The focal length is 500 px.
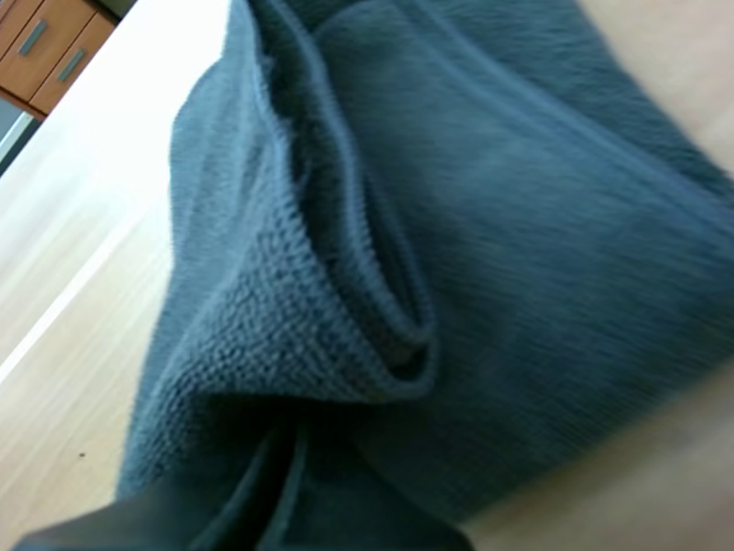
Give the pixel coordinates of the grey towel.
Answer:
(481, 222)

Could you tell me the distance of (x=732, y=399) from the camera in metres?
0.108

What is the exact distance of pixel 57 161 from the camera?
1.248ft

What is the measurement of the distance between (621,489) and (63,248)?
338mm

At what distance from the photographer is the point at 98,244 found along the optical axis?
0.966ft

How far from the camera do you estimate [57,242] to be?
32.8 centimetres

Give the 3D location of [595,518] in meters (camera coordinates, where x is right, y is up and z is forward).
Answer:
(0.053, -0.056, 0.114)

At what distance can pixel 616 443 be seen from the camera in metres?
0.116

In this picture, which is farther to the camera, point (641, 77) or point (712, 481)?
point (641, 77)

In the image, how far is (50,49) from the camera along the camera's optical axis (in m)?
1.710

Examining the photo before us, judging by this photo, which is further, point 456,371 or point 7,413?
point 7,413

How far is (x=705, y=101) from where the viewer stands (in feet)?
0.433

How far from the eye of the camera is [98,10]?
1.746 meters

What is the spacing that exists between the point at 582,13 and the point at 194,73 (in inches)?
8.92

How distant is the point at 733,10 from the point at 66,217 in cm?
36.7

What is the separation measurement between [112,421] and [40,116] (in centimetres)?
207.5

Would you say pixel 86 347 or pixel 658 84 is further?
pixel 86 347

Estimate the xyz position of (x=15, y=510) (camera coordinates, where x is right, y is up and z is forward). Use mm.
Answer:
(-179, -120, 246)
